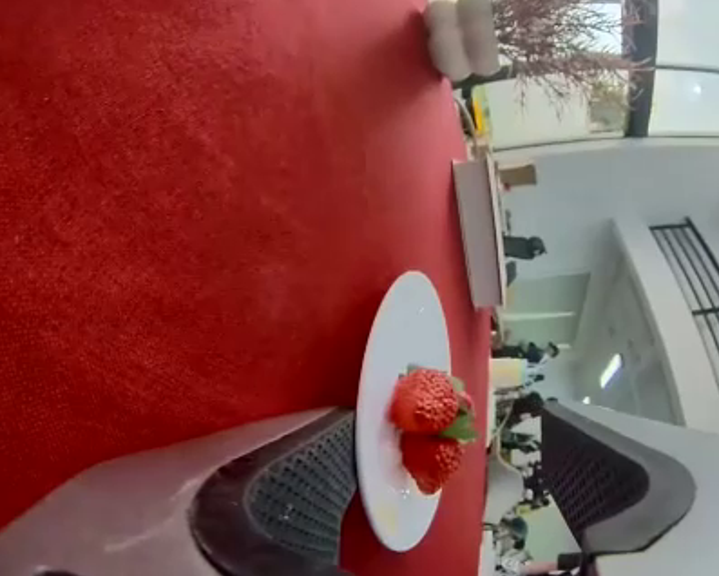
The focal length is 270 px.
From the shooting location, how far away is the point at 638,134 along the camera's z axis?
78.60 inches

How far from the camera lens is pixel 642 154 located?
1.962 meters

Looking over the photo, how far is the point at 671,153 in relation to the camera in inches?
67.86

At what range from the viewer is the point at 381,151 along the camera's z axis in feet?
0.531

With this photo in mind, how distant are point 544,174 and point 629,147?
1.171m

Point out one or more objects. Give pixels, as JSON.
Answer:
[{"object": "red tabletop", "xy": [134, 176]}, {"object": "plate", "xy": [388, 346]}]

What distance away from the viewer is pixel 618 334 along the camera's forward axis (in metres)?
3.240

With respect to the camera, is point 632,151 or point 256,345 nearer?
point 256,345

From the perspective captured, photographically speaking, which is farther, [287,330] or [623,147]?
[623,147]

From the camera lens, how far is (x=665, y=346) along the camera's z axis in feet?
5.378

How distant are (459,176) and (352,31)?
9.44 inches

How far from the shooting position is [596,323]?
4.389 m

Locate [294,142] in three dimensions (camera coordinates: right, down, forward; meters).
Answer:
(-0.027, -0.055, 0.101)

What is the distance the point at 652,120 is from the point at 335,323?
4.469 meters

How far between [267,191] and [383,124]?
0.369ft

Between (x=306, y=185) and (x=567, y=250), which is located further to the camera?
(x=567, y=250)

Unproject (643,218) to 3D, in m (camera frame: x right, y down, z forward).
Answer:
(4.045, -1.027, 2.520)

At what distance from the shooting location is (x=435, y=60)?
10.03 inches
